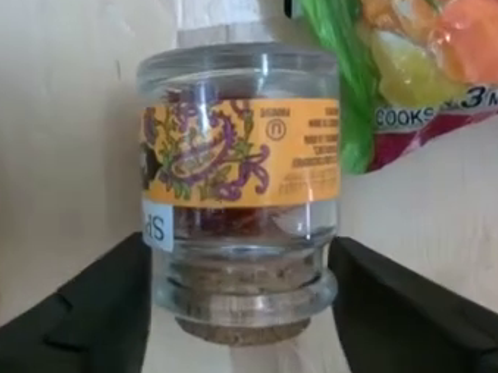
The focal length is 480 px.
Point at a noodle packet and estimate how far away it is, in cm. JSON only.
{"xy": [484, 9], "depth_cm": 9.6}
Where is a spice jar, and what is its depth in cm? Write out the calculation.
Pixel: (238, 128)
Opposite edges: (238, 44), (238, 344)
Span in pixels = 344 - 44 = 300 px
Real span ≈ 5.4 cm
Depth = focal length · real span / span in pixels = 480 · 5.4 / 300 = 8.6 cm
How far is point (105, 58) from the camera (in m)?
0.117
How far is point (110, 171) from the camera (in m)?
0.120
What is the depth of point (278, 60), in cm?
8.4
